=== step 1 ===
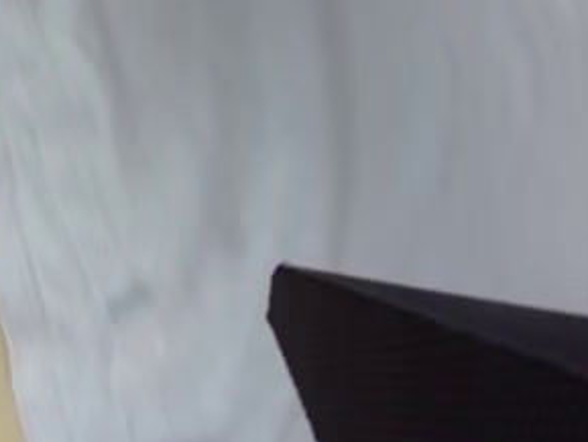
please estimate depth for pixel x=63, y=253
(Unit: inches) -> 11
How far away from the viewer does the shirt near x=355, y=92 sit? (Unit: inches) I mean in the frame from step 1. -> 14
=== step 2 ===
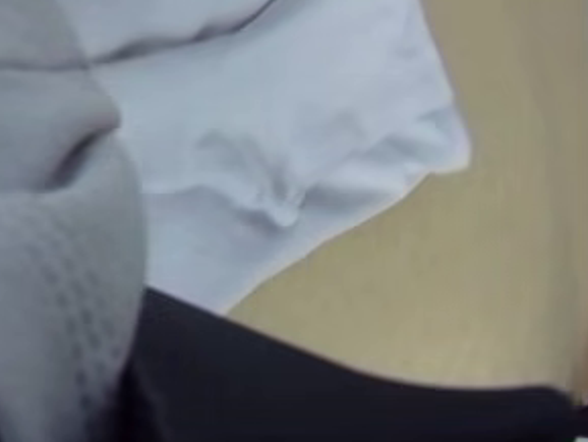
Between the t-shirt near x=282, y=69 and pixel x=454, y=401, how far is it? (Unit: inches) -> 12
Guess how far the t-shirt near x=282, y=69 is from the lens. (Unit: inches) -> 13
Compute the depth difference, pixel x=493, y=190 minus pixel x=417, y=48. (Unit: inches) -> 5
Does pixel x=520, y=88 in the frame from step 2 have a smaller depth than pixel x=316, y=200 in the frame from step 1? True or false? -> false
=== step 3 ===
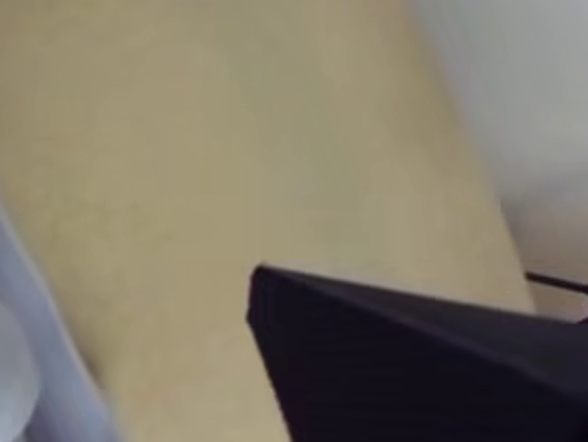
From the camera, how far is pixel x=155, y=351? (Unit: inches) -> 13
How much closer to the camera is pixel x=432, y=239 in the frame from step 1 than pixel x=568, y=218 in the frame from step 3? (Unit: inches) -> 62
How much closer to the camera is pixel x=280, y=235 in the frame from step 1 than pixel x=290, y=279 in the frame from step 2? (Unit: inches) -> 2
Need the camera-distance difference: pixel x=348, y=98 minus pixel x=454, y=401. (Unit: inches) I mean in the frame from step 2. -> 13
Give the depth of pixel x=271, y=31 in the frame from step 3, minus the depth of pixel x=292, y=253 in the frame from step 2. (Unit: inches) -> 3
